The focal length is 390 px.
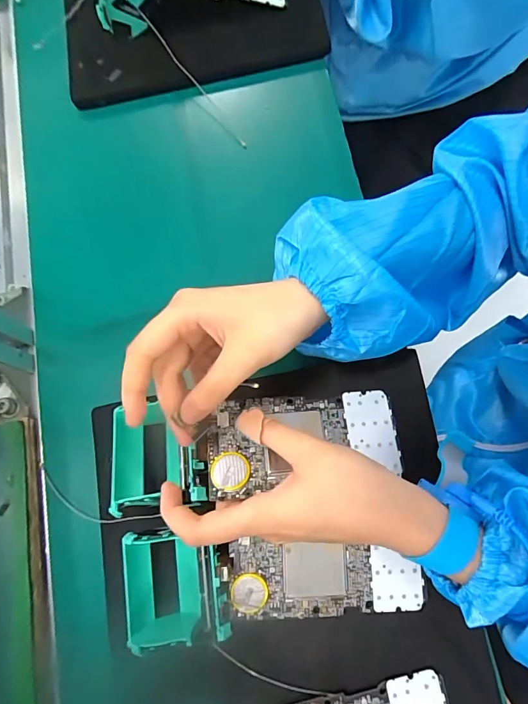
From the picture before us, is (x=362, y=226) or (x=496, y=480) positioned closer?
(x=496, y=480)

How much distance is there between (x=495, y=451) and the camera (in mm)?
369

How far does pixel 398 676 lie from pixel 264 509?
15.0 centimetres

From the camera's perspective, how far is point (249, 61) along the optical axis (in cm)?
40.4

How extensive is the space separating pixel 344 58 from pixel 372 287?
0.438 meters

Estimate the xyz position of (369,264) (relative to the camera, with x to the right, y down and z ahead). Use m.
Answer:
(0.063, -0.048, 0.223)

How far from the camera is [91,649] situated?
27.6cm

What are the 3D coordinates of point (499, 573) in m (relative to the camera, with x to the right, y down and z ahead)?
(0.119, 0.112, 0.168)

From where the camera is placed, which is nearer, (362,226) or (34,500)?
(362,226)

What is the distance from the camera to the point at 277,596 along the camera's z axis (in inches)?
9.40

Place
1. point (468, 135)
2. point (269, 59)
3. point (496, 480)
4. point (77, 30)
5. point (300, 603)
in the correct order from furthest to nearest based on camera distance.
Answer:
point (77, 30) > point (269, 59) > point (468, 135) > point (300, 603) > point (496, 480)

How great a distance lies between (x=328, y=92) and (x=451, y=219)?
0.227 metres

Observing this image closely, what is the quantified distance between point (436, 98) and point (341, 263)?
1.385 feet

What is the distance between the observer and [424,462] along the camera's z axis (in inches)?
10.44

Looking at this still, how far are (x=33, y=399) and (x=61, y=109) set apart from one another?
28.0 centimetres

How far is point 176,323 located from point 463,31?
43.0cm

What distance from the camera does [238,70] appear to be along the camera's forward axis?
0.409 metres

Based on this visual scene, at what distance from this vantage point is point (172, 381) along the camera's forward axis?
23.8cm

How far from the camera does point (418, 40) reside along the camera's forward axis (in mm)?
435

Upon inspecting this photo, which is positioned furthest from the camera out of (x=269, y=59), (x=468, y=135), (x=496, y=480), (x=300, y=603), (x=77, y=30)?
(x=77, y=30)

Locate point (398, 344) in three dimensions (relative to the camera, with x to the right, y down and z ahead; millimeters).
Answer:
(93, -3, 253)

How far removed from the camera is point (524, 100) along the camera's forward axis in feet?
1.700

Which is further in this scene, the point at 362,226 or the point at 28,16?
the point at 28,16
